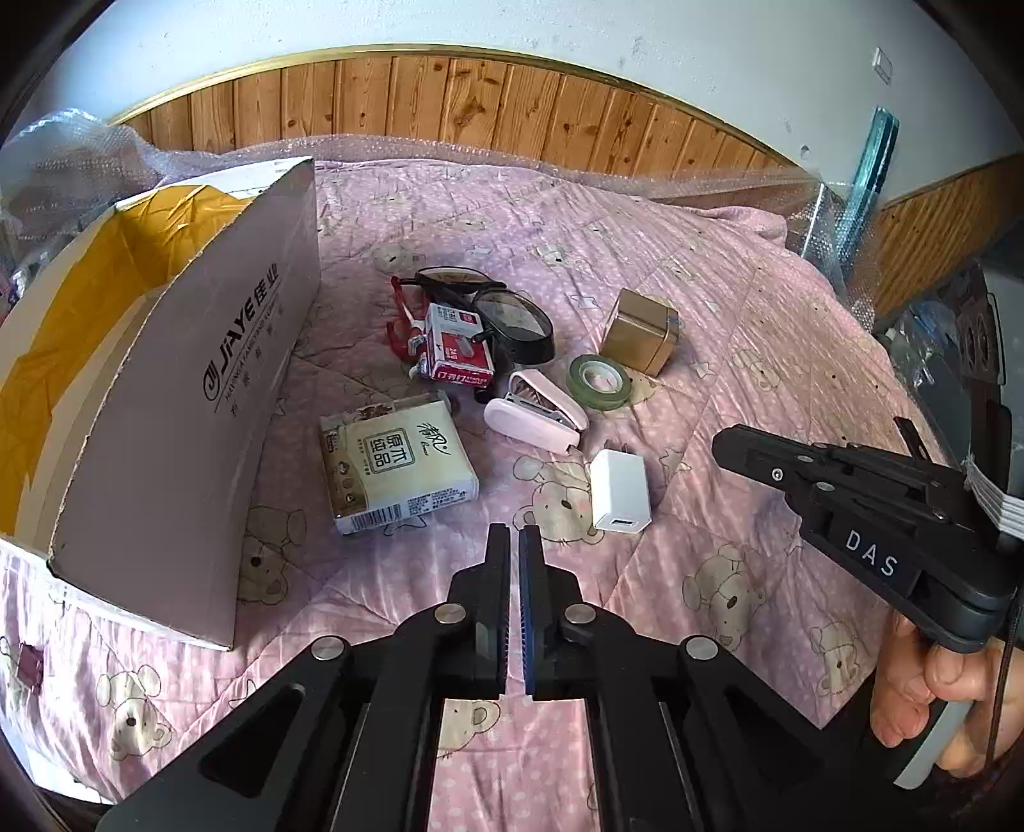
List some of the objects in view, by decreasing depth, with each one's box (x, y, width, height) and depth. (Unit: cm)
green tape roll: [567, 355, 65, 56], 29.1 cm
brown small box: [600, 288, 80, 88], 27.9 cm
pink stapler: [484, 369, 105, 85], 23.9 cm
red and white box: [426, 303, 68, 84], 23.6 cm
white power adapter: [590, 449, 62, 85], 21.2 cm

